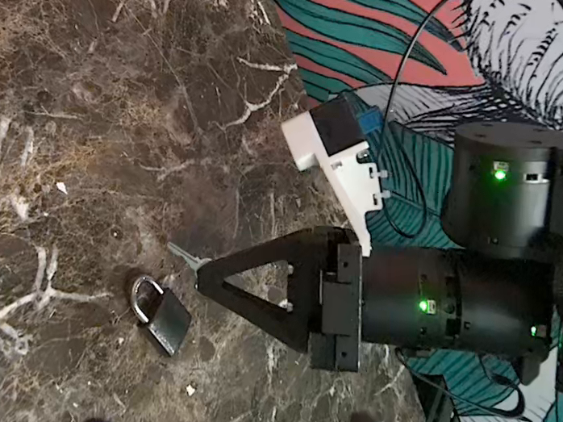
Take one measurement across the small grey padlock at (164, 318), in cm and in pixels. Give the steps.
True size ≈ 5.1 cm
Edges: (132, 281), (183, 339)
Apparent size = √((183 − 132)² + (339 − 281)²) = 77 px
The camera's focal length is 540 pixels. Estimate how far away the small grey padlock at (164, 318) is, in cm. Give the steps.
Depth = focal length × true size / apparent size = 540 × 5.1 / 77 = 35.8 cm
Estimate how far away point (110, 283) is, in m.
0.345
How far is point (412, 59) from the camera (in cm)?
62.9
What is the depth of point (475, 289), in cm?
30.2
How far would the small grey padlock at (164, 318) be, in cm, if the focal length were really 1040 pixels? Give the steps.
Depth = focal length × true size / apparent size = 1040 × 5.1 / 77 = 68.9 cm
